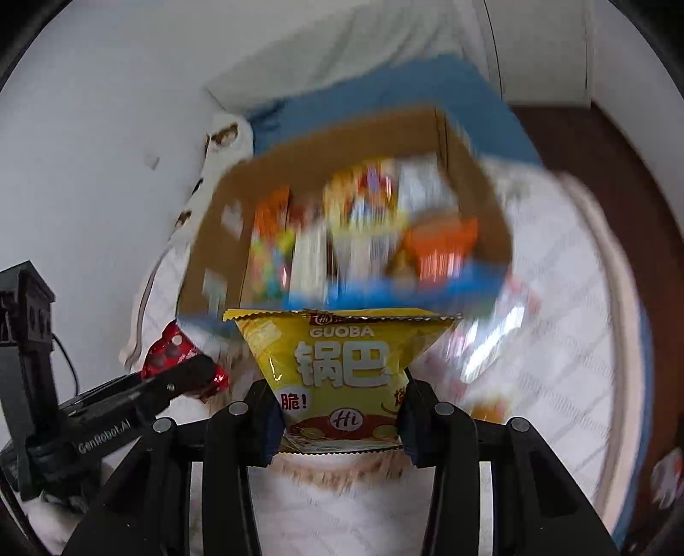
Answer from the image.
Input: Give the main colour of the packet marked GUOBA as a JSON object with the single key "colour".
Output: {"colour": "yellow"}
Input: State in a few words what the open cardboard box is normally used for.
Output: storing or carrying things
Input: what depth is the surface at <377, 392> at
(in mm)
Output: 90
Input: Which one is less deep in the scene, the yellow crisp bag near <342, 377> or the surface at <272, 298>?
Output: yellow crisp bag near <342, 377>
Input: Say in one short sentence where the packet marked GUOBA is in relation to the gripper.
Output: The packet is between the gripper's two jaws.
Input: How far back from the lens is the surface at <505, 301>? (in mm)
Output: 250
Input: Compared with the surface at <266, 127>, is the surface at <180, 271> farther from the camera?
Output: Nope.
